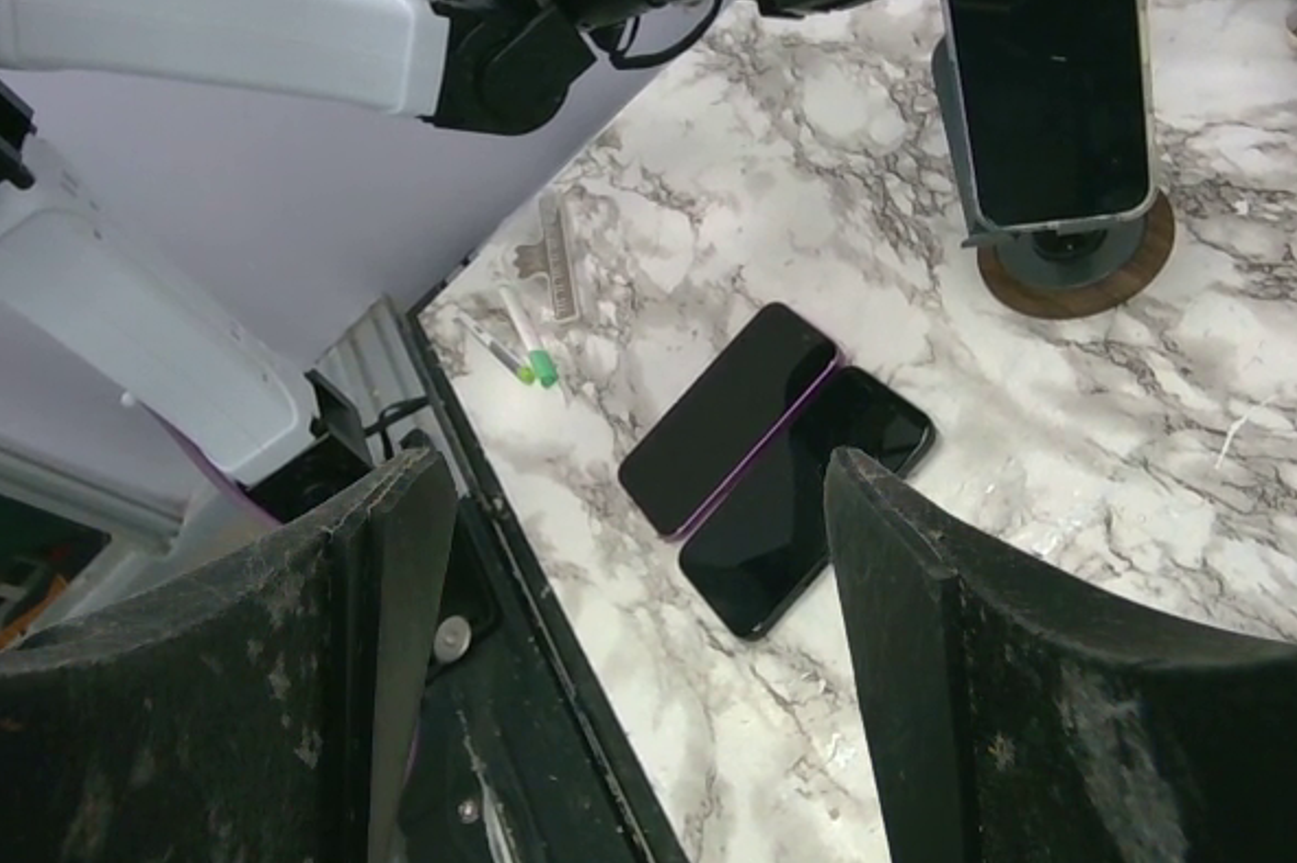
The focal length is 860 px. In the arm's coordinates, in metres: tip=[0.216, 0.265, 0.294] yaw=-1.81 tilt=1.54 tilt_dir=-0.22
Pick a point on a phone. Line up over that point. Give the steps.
Phone: pixel (756, 553)
Where the gripper would land: (1018, 777)
Gap right in the picture: about -0.102 m
Gap up in the picture: about 0.118 m
Picture right, in the arm's axes = (cos(yaw), sin(yaw)) = (cos(-1.81), sin(-1.81)) = (-0.237, -0.972)
Picture up, in the arm's axes = (-sin(yaw), cos(yaw)) = (0.972, -0.237)
Move = gap right * picture right + gap up * picture up = -0.102 * (-0.237, -0.972) + 0.118 * (0.972, -0.237) = (0.139, 0.071) m
Target = tip + move = (0.216, 0.265) + (0.139, 0.071) = (0.355, 0.336) m
Length of the move = sqrt(0.139^2 + 0.071^2) = 0.156 m
Already lined up (within 0.02 m)? 0.156 >= 0.02, so no
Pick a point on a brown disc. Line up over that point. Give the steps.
Brown disc: pixel (1052, 305)
Where the gripper would land: (1018, 777)
Gap right in the picture: about 0.071 m
Gap up in the picture: about 0.208 m
Picture right, in the arm's axes = (cos(yaw), sin(yaw)) = (cos(-1.81), sin(-1.81)) = (-0.237, -0.972)
Picture up, in the arm's axes = (-sin(yaw), cos(yaw)) = (0.972, -0.237)
Move = gap right * picture right + gap up * picture up = 0.071 * (-0.237, -0.972) + 0.208 * (0.972, -0.237) = (0.185, -0.118) m
Target = tip + move = (0.216, 0.265) + (0.185, -0.118) = (0.401, 0.147) m
Length of the move = sqrt(0.185^2 + (-0.118)^2) = 0.219 m
Already lined up (within 0.02 m)? 0.219 >= 0.02, so no
